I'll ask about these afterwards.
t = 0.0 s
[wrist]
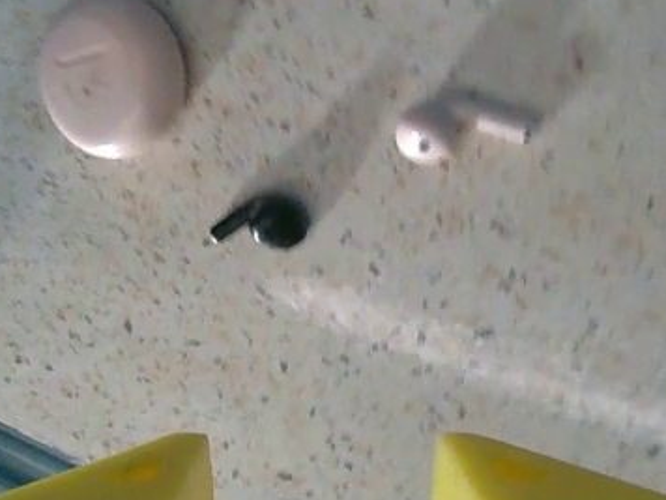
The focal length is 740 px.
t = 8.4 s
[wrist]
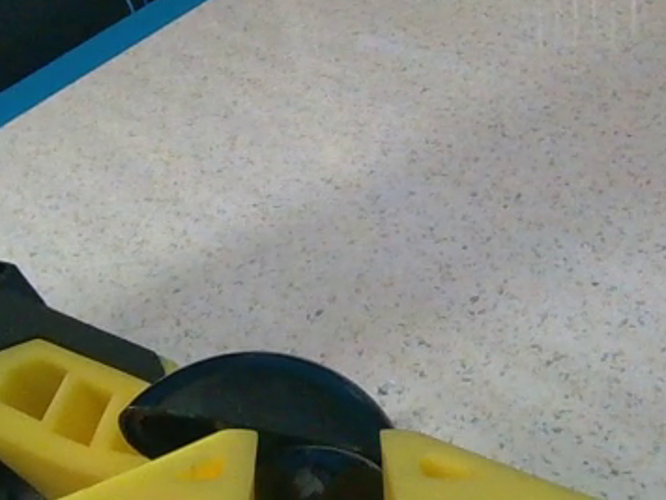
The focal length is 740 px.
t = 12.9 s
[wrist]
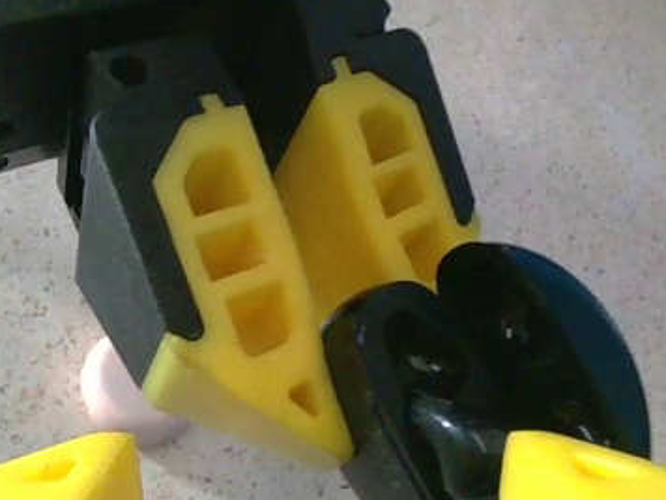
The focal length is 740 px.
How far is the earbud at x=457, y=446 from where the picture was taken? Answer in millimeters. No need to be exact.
106 millimetres
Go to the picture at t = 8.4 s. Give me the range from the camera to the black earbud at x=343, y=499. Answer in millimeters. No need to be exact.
94 millimetres
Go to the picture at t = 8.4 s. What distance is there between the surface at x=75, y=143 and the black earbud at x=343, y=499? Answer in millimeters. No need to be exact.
558 millimetres
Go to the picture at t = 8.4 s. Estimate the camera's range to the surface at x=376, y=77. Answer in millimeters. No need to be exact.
572 millimetres
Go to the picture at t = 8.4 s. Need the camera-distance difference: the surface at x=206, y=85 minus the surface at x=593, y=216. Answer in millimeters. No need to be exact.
195 millimetres
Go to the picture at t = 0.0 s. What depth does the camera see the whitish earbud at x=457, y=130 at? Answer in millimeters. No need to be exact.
181 millimetres
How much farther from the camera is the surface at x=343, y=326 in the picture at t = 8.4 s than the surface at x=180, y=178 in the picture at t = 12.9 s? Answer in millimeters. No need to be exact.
293 millimetres
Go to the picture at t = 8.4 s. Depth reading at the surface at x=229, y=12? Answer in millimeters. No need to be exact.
713 millimetres
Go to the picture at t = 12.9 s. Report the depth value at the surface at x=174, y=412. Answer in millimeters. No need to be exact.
124 millimetres
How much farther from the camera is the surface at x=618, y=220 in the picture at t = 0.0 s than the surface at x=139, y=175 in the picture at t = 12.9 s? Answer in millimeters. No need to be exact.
63 millimetres
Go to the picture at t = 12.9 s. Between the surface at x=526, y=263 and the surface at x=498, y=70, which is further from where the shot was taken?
the surface at x=498, y=70
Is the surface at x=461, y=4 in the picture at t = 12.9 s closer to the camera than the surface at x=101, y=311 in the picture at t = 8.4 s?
no
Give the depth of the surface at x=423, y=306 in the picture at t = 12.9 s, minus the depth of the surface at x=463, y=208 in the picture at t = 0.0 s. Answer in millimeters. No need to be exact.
-71 millimetres
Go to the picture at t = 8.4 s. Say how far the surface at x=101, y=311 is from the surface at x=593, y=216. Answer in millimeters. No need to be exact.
299 millimetres
